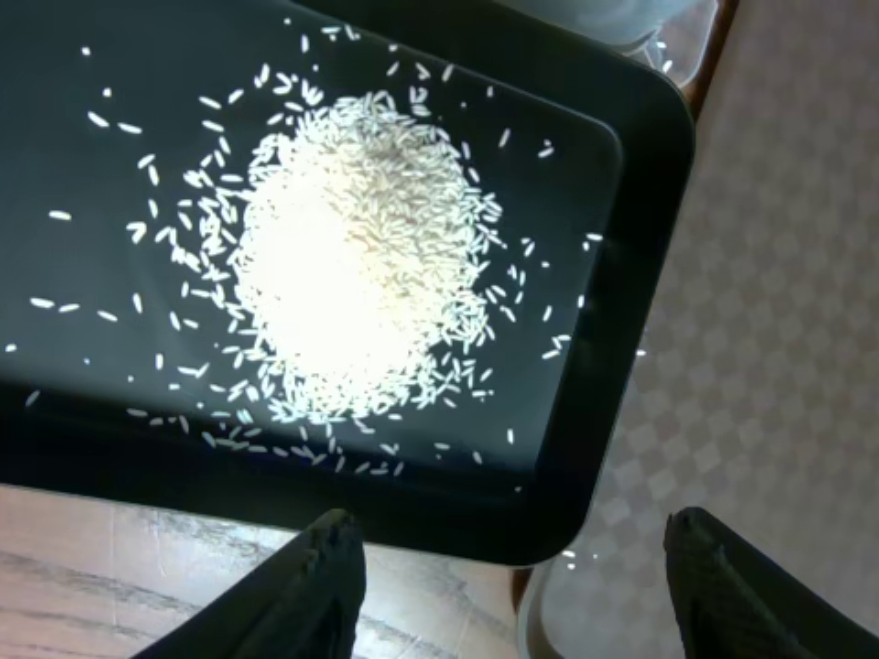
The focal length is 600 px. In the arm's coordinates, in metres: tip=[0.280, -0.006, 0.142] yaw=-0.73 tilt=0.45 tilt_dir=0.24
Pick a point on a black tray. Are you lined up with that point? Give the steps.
Black tray: pixel (19, 162)
Spot straight below the gripper: (409, 379)
Gap right in the picture ≈ -0.132 m
Gap up in the picture ≈ 0.080 m
Picture right, in the arm's axes = (cos(yaw), sin(yaw)) = (cos(-0.73), sin(-0.73)) = (0.745, -0.667)
Picture up, in the arm's axes = (-sin(yaw), cos(yaw)) = (0.667, 0.745)
Move = gap right × picture right + gap up × picture up = -0.132 × (0.745, -0.667) + 0.080 × (0.667, 0.745) = (-0.045, 0.148) m
Goal = tip + move = (0.280, -0.006) + (-0.045, 0.148) = (0.235, 0.142) m
Length of the move = √((-0.045)² + 0.148²) = 0.155 m
Lined up (within 0.02 m)? 0.155 ≥ 0.02, so no
